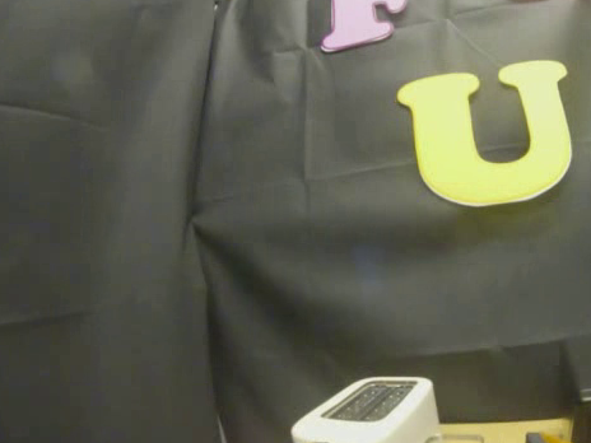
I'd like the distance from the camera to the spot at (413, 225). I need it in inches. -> 29.0 inches
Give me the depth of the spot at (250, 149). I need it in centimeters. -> 92.6 centimeters
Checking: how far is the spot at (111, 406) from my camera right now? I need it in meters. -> 0.613 meters
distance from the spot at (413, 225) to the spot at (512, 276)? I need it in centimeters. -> 21.5 centimeters
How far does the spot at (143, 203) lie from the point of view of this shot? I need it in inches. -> 31.5 inches
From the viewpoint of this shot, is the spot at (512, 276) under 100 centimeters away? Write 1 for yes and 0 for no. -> 1
